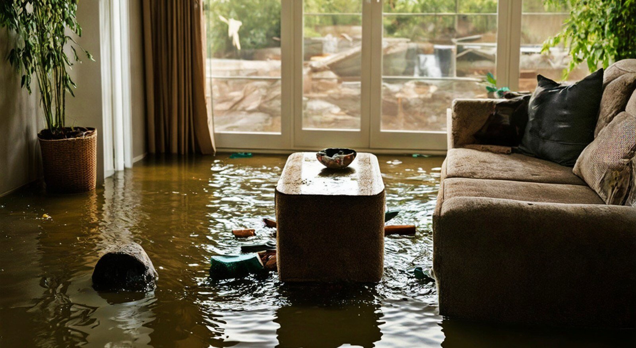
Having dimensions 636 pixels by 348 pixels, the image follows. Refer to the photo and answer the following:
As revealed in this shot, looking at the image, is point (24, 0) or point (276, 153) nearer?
point (24, 0)

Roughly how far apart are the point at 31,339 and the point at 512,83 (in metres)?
4.54

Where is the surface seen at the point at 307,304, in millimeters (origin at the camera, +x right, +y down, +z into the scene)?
(-41, 505, 2707)

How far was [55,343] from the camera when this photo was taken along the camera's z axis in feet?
7.69

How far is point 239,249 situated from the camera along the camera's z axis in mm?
3398

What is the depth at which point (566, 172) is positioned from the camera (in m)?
3.38

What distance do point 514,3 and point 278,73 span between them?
205 cm

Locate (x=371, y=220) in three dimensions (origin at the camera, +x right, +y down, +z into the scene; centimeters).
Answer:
(22, 19, 286)

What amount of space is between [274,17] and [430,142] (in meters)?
1.72

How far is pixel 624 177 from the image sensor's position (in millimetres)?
2717

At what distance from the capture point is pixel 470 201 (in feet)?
8.15

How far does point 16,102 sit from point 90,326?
2.49m

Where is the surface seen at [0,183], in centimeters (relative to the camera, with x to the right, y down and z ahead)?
(-199, 6, 439)

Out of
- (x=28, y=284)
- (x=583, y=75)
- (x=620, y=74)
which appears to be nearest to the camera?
(x=28, y=284)

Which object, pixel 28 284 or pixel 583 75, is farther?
pixel 583 75

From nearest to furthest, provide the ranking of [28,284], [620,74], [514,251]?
[514,251]
[28,284]
[620,74]

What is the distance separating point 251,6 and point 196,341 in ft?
13.6

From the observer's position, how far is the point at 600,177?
9.69 ft

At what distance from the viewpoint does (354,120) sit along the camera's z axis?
241 inches

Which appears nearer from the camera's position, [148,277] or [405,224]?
[148,277]

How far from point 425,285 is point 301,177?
739 millimetres

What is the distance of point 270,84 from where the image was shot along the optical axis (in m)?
6.12

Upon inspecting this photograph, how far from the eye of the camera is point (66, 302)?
2.71 metres
